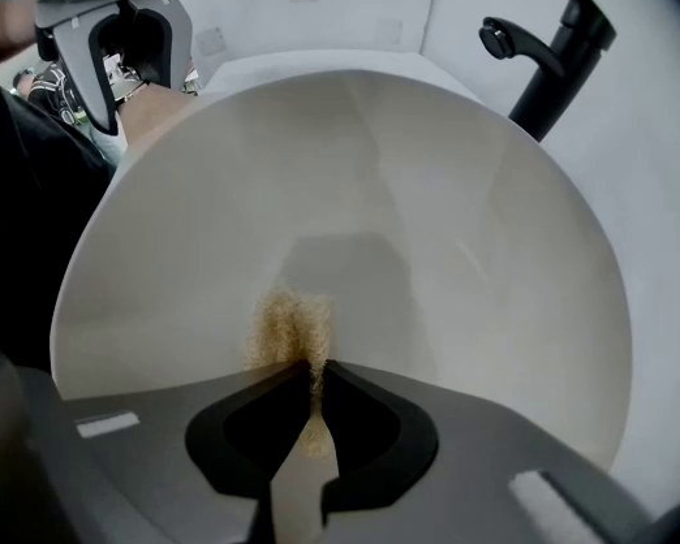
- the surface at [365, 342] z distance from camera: 14 centimetres
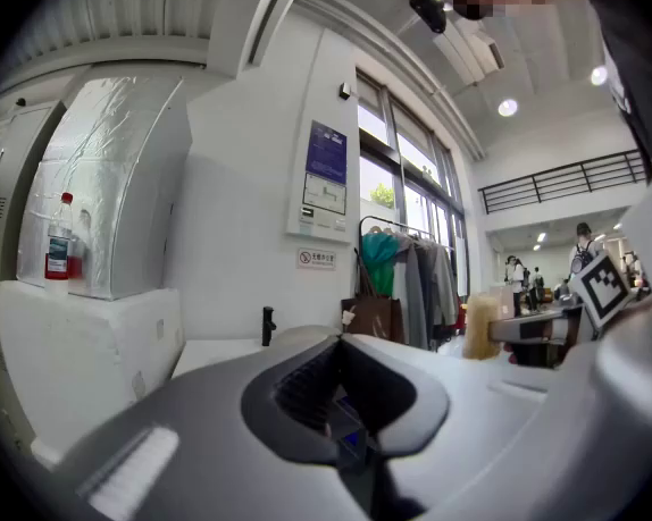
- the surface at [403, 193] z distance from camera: 194 centimetres
